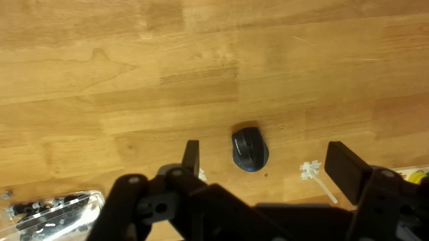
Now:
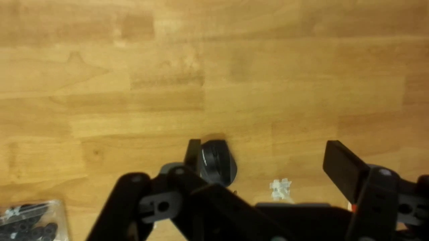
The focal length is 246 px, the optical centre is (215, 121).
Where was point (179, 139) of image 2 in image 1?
[211, 130]
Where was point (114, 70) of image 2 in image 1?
[142, 65]
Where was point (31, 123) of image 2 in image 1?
[62, 124]
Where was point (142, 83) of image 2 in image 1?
[173, 78]
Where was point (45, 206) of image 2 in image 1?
[86, 196]
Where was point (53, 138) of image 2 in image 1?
[86, 136]
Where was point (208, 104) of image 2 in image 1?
[241, 95]
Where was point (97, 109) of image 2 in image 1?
[127, 107]
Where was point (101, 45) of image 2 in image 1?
[126, 38]
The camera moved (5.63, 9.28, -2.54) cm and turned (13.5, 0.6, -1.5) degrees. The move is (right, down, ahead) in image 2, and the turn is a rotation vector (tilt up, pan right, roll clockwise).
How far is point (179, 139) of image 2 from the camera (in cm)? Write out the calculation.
In image 1: (211, 130)
Lens distortion: small
Without the rotation = (211, 130) rotated by (-13.5, -0.6, 1.5) degrees = (207, 190)
Shift in y = 190 − 139 = 51 px
Pixels from centre = 190 − 121 = 69 px
Depth = (focal length × move down − pixels from centre × move ahead) / shift = (246 × 9.28 − 69 × (-2.54)) / 51 = (2282.88 − (-175.26)) / 51 = 2458.14 / 51 = 48.2 cm
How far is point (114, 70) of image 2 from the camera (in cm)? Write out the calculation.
In image 1: (142, 65)
Lens distortion: small
Without the rotation = (142, 65) rotated by (-13.5, -0.6, 1.5) degrees = (142, 122)
Shift in y = 122 − 70 = 52 px
Pixels from centre = 122 − 121 = 1 px
Depth = (focal length × move down − pixels from centre × move ahead) / shift = (246 × 9.28 − 1 × (-2.54)) / 52 = (2282.88 − (-2.54)) / 52 = 2285.42 / 52 = 44.0 cm
